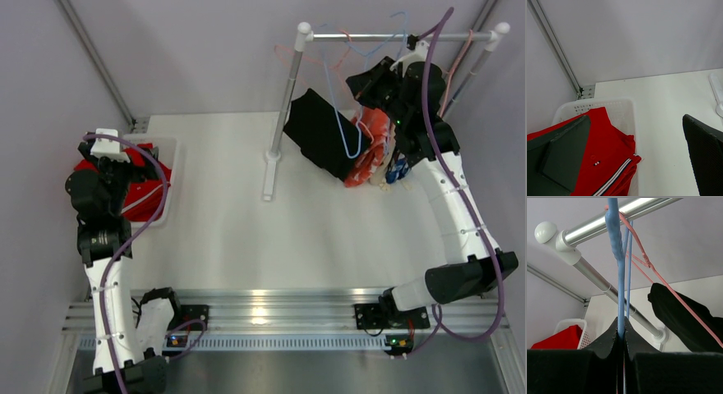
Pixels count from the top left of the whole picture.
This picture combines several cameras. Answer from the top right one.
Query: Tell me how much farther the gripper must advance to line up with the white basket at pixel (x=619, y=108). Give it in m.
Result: Around 0.240 m
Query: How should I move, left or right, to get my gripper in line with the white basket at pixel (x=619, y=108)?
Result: Left
